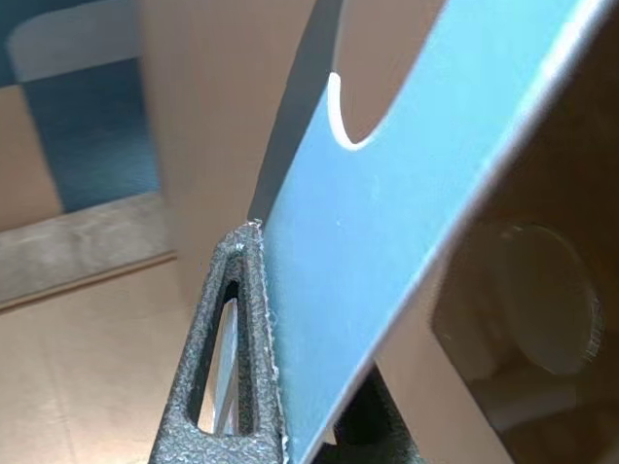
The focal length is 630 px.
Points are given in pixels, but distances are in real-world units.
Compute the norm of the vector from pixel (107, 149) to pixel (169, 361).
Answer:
My estimate is 0.75 metres.
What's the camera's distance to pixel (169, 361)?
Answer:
It's roughly 1.21 metres from the lens.
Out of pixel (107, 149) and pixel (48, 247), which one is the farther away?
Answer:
Pixel (107, 149), it's more distant.
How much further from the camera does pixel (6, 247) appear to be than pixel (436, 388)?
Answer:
The gap is 1.15 metres.
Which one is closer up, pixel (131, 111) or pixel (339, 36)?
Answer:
It's pixel (339, 36).
